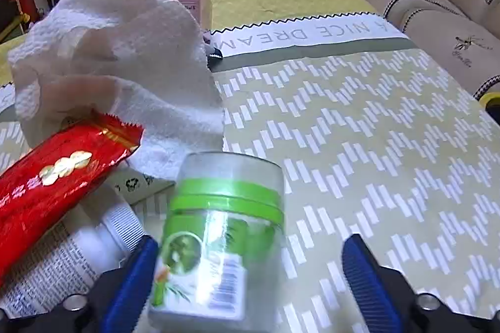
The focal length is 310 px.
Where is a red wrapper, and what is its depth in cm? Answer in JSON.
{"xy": [46, 195], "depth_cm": 9.0}
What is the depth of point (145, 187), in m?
0.15
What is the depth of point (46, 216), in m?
0.09
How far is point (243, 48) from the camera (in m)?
0.26
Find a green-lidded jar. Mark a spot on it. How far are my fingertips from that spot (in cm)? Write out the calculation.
Where the fingertips would meet: pixel (246, 244), depth ≈ 13.1 cm
Green-lidded jar: pixel (222, 240), depth ≈ 10.1 cm
Forward = object depth - fingertip depth = 10.1 - 13.1 = -3.0 cm
Right of the fingertips ≈ -0.8 cm
Down from the fingertips ≈ -0.9 cm
Total distance = √(forward² + right² + down²) = √((-3.0)² + (-0.8)² + (-0.9)²) = 3.2 cm
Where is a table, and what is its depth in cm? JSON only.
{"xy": [399, 146], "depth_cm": 19.0}
